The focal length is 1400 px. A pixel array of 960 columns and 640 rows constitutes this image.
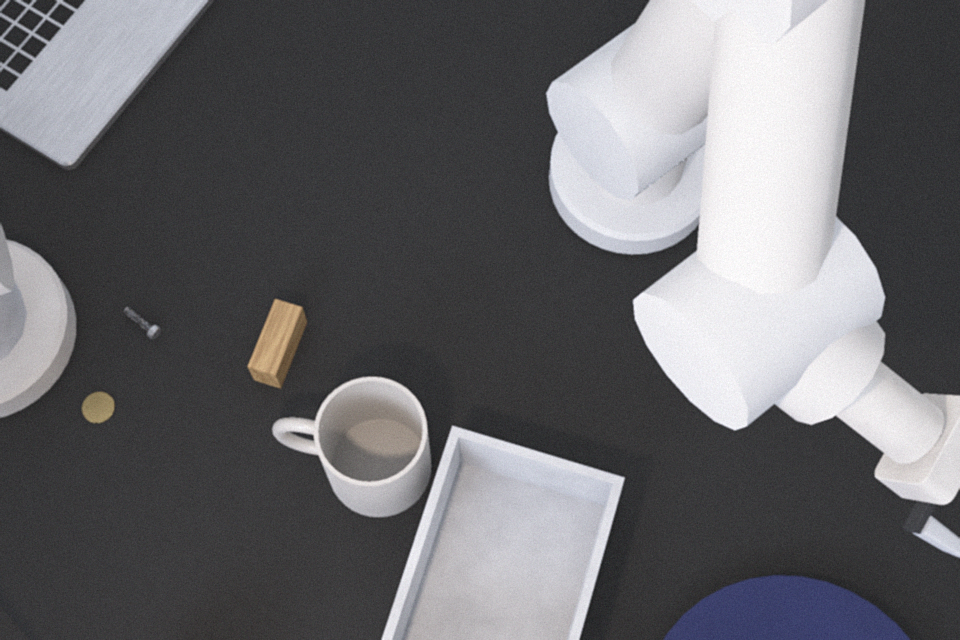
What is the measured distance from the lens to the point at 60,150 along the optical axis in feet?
3.800

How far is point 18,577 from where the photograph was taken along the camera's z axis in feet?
3.436

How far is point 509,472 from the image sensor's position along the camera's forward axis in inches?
41.68

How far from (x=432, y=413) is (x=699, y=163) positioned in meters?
0.295

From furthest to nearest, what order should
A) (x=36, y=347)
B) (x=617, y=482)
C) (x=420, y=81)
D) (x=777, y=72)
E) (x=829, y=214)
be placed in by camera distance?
(x=420, y=81), (x=36, y=347), (x=617, y=482), (x=829, y=214), (x=777, y=72)

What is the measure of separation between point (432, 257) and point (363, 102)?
0.508 feet

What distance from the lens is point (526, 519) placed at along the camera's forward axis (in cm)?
106.1

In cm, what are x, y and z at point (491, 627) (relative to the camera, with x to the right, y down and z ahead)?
(0.8, 22.7, 103.2)

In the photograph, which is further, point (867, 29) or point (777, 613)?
point (867, 29)

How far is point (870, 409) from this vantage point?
0.870 meters

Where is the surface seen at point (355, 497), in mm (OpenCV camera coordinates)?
(-90, 128, 1012)

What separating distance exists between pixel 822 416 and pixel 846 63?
225 mm

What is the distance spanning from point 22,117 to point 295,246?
0.258m

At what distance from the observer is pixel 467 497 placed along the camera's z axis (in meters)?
1.066

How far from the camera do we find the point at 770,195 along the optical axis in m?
0.779

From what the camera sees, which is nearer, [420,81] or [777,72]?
[777,72]

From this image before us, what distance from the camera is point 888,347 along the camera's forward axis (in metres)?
1.112
